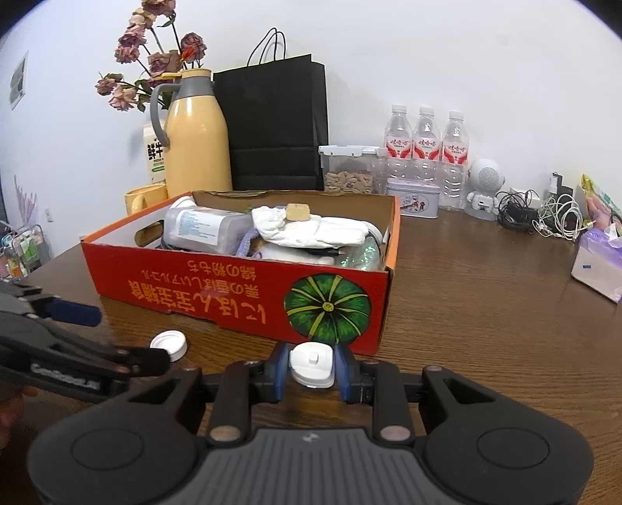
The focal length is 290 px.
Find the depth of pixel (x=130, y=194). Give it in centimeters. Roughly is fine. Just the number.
51
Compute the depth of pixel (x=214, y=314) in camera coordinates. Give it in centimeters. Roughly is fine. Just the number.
23
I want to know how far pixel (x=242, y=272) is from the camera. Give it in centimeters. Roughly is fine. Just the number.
19
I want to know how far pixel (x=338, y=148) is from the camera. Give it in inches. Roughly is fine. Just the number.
20
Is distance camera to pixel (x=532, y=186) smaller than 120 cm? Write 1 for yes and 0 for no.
1
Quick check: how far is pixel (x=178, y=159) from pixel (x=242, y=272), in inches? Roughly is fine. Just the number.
16
